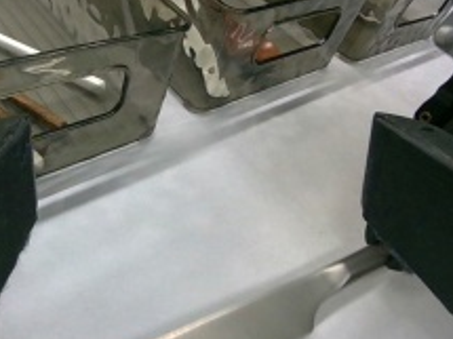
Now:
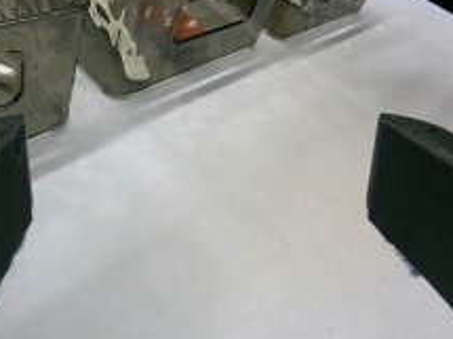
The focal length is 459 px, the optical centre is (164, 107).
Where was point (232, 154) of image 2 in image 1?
[309, 174]
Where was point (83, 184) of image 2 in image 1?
[169, 194]
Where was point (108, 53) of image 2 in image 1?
[193, 71]
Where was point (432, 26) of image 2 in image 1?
out of view
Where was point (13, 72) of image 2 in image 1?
[104, 84]
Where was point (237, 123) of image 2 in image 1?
[312, 144]
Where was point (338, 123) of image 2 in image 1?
hidden
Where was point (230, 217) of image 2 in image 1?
[310, 236]
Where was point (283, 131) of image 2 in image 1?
[357, 155]
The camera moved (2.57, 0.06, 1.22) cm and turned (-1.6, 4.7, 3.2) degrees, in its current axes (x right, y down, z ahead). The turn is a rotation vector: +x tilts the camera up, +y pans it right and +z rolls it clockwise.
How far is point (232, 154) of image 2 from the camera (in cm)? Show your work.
In image 1: (309, 174)
Lens distortion: small
With the camera's turn undone = (309, 174) rotated by (1.6, -4.7, -3.2) degrees = (271, 153)
Parallax in x = 271 - 232 = 39 px
Pixels from centre = 271 - 164 = 107 px
Depth = (focal length × move right - pixels from centre × move ahead) / parallax = (459 × 2.57 - 107 × 1.22) / 39 = (1179.63 - 130.54) / 39 = 1049.09 / 39 = 26.9 cm
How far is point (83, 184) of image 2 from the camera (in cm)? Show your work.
In image 1: (169, 194)
Lens distortion: small
With the camera's turn undone = (169, 194) rotated by (1.6, -4.7, -3.2) degrees = (136, 182)
Parallax in x = 136 - 83 = 53 px
Pixels from centre = 136 - 164 = -28 px
Depth = (focal length × move right - pixels from centre × move ahead) / parallax = (459 × 2.57 - (-28) × 1.22) / 53 = (1179.63 - (-34.16)) / 53 = 1213.79 / 53 = 22.9 cm
